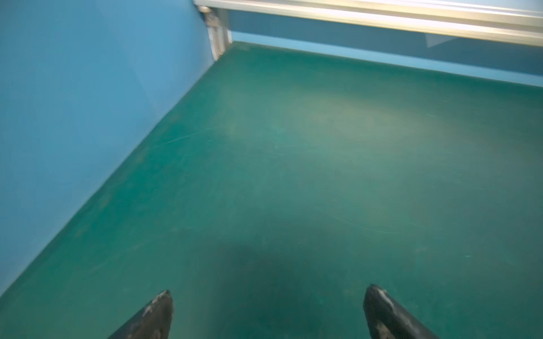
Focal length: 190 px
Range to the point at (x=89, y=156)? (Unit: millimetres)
227 mm
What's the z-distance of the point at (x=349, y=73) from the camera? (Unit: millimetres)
367 mm
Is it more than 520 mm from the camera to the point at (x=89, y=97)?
no
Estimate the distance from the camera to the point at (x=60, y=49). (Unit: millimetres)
202 mm
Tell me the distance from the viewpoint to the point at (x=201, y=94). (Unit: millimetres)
325 mm
